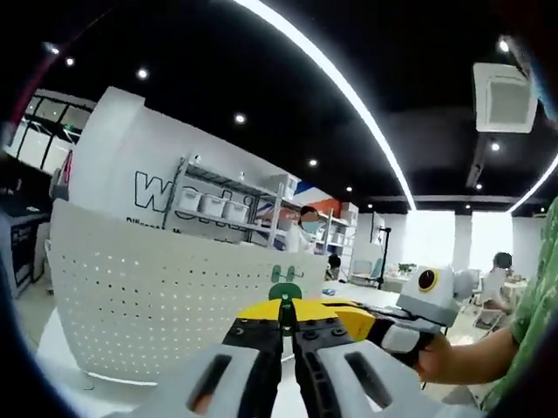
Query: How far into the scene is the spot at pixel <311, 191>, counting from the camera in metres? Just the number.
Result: 4.42
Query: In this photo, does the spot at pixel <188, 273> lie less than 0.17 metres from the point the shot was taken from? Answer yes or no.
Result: no
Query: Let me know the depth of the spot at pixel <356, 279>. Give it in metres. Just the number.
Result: 2.04
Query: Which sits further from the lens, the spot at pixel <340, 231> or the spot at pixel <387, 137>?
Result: spot at pixel <340, 231>
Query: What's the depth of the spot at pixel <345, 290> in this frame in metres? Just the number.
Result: 1.60
